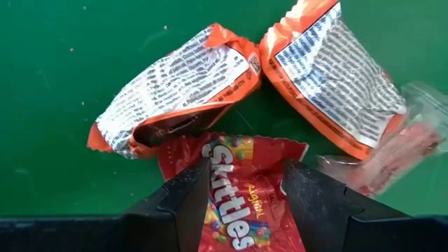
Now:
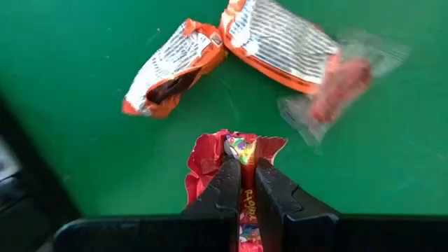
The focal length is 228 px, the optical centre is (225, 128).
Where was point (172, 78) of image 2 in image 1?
[184, 113]
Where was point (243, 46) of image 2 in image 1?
[295, 83]
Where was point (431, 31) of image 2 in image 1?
out of view
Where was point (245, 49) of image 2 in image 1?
[297, 87]
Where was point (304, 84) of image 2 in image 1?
[357, 146]
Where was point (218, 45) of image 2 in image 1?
[257, 73]
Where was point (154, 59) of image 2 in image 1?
[152, 71]
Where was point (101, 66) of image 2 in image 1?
[60, 64]
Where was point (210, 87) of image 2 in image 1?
[225, 125]
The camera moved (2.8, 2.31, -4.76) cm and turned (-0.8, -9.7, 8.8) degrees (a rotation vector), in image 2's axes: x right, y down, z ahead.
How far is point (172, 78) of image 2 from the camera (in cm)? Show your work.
Same point in image 1: (184, 113)
Lens distortion: small
Without the rotation = (184, 113) rotated by (0.8, 9.7, -8.8) degrees = (221, 113)
Disparity in x = 221 − 172 = 49 px
Pixels from centre = 221 − 225 = -4 px
Depth = (focal length × move right − pixels from centre × move ahead) / disparity = (228 × 2.8 − (-4) × (-4.76)) / 49 = (638.4 − 19.04) / 49 = 619.36 / 49 = 12.6 cm
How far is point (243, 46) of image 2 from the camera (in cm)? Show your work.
Same point in image 1: (295, 83)
Lens distortion: small
Without the rotation = (295, 83) rotated by (0.8, 9.7, -8.8) degrees = (331, 63)
Disparity in x = 331 − 243 = 88 px
Pixels from centre = 331 − 225 = 106 px
Depth = (focal length × move right − pixels from centre × move ahead) / disparity = (228 × 2.8 − 106 × (-4.76)) / 88 = (638.4 − (-504.56)) / 88 = 1142.96 / 88 = 13.0 cm
